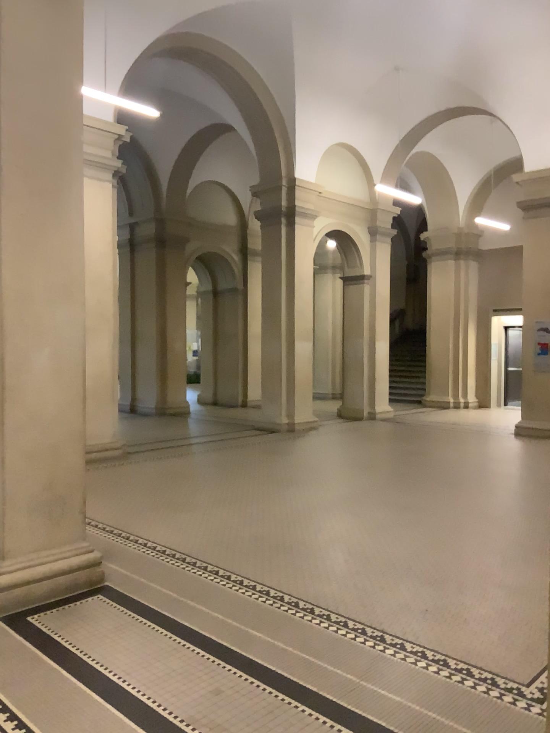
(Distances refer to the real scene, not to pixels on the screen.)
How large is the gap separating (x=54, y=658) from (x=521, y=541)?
11.5 ft

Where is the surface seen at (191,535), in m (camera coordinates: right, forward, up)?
(-0.65, 4.88, -1.41)

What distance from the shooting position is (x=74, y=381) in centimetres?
398

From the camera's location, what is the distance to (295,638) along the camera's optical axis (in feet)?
10.7

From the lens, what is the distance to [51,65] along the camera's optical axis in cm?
386

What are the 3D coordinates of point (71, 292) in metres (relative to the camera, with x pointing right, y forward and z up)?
(-1.30, 3.95, 0.43)

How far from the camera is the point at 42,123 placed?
3820mm

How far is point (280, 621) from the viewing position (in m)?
3.47

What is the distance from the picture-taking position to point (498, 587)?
3979 mm

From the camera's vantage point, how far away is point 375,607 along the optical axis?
3.68 m

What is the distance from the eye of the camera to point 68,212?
3.94 metres

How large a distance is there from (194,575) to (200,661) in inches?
45.1

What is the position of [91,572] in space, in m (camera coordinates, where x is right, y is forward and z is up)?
(-1.19, 4.00, -1.40)

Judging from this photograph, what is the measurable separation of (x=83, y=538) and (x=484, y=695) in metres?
2.68

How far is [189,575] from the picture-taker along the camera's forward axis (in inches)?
164

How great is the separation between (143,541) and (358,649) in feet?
7.09

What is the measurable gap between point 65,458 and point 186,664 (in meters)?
1.58
